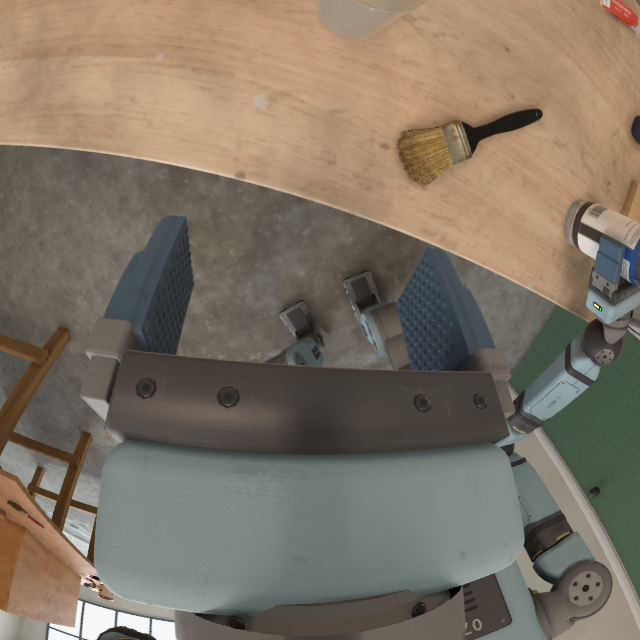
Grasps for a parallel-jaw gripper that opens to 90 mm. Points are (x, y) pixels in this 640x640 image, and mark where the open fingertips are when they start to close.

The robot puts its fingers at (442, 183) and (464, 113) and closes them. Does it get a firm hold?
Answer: Yes

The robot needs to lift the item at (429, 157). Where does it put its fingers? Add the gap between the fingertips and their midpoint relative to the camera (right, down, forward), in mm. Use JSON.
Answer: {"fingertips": [[474, 115], [482, 151]], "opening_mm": 43, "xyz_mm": [175, -205, 278]}

